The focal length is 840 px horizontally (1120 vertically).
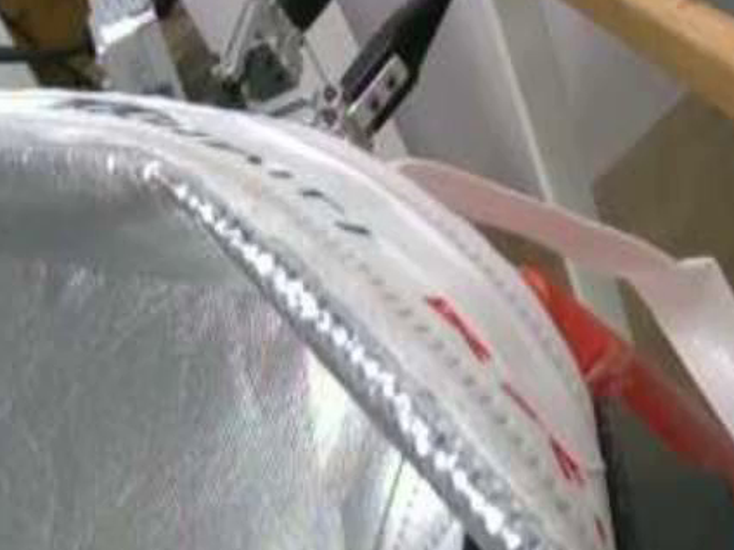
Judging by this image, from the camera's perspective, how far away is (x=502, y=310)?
12.8 cm

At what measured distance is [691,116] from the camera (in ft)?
4.797

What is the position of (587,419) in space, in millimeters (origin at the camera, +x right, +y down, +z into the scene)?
(35, 17, 127)

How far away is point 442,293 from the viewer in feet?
0.392

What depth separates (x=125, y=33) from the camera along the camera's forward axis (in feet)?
1.270

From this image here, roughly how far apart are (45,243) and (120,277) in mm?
15

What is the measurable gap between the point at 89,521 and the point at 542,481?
0.435 ft

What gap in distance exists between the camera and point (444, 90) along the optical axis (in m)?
1.461

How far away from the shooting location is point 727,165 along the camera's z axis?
1.349 metres

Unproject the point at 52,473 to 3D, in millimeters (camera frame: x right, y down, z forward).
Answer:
(-68, 33, 197)

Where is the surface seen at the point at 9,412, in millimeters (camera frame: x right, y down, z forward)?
(-74, 23, 192)

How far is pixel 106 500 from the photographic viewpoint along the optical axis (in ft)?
0.656

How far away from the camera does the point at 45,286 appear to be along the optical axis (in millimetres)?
187

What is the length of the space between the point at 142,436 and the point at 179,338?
2.1 cm

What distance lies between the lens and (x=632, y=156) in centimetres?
149.2
